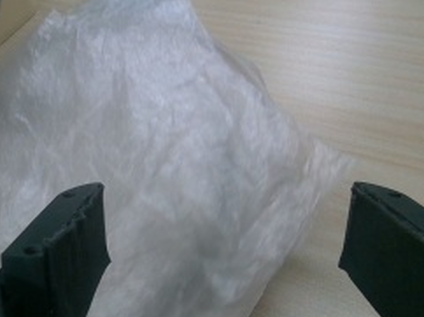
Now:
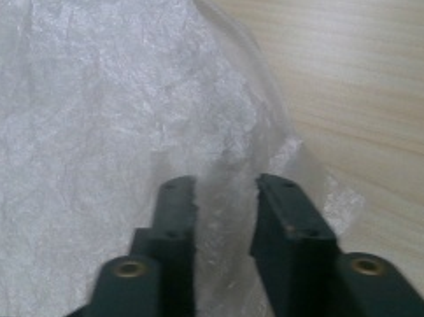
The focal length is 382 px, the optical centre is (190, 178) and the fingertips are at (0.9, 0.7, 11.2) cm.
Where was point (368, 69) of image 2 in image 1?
[351, 95]
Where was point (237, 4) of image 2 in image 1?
[239, 42]
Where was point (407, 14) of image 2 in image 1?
[381, 51]
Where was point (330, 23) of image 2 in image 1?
[318, 58]
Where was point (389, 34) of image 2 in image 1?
[367, 67]
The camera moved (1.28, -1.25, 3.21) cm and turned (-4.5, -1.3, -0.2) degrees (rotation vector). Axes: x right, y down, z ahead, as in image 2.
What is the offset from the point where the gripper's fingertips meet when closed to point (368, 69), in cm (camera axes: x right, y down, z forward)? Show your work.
Match in image 1: (351, 95)
Lens distortion: small
Corrected for the turn = (351, 95) rotated by (4.5, 1.3, 0.2) degrees = (365, 63)
Disparity in y = 63 − 69 = -6 px, too small to triangulate
Depth by eye ≈ 19.8 cm
Right of the camera = (x − centre x) × depth ÷ focal length = (368 − 190) × 19.8 ÷ 382 = 9.2 cm
Down from the camera = (y − centre y) × depth ÷ focal length = (69 − 178) × 19.8 ÷ 382 = -5.6 cm
Offset = (right, down, depth) − fingertips = (9.2, -5.6, 19.8) − (0.9, 0.7, 11.2) = (8.3, -6.3, 8.6) cm
Between the fingers? no
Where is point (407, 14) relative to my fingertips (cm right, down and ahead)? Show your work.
Match in image 1: (381, 51)
Lens distortion: small
Corrected for the turn = (381, 51) rotated by (4.5, 1.3, 0.2) degrees = (398, 16)
Disparity in x = 398 − 407 = -9 px, too small to triangulate
Depth by eye ≈ 21.8 cm
Right of the camera = (x − centre x) × depth ÷ focal length = (407 − 190) × 21.8 ÷ 382 = 12.4 cm
Down from the camera = (y − centre y) × depth ÷ focal length = (14 − 178) × 21.8 ÷ 382 = -9.4 cm
Offset = (right, down, depth) − fingertips = (12.4, -9.4, 21.8) − (0.9, 0.7, 11.2) = (11.5, -10.1, 10.6) cm
Between the fingers? no
